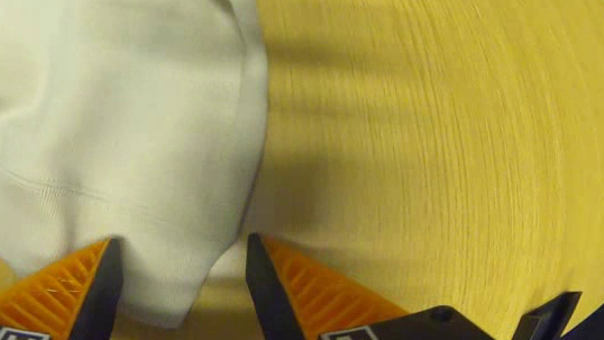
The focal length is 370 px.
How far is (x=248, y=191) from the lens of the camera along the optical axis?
15.1 cm

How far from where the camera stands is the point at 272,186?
0.156m

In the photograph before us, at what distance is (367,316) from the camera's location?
0.339 feet

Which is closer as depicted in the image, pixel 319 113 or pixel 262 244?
pixel 262 244

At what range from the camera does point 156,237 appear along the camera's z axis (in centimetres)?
13.6

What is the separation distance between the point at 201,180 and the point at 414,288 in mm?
117

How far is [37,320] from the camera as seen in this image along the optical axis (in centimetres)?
7.6

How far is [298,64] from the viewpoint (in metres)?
0.168

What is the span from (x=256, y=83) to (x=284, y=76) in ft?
0.056

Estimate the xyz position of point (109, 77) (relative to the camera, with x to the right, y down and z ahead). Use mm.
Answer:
(-83, -44, 135)

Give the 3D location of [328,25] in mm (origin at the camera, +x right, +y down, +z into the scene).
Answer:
(17, -83, 175)

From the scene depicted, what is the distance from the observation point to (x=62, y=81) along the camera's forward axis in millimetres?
128

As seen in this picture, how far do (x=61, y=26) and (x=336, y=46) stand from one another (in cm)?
14.0

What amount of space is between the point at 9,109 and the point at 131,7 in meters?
0.084

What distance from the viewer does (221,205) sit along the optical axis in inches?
5.75

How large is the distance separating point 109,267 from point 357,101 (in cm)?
13.5

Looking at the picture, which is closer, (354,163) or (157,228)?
(157,228)

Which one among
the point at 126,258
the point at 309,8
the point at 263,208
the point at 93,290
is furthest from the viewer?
the point at 309,8

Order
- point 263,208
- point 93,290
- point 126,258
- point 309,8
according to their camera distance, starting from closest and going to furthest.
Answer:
1. point 93,290
2. point 126,258
3. point 263,208
4. point 309,8

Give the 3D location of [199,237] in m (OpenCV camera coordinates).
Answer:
(-0.040, 0.032, 0.142)

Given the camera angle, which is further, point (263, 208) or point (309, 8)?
point (309, 8)

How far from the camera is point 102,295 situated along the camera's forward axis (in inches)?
4.05

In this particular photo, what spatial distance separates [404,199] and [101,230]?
0.438ft
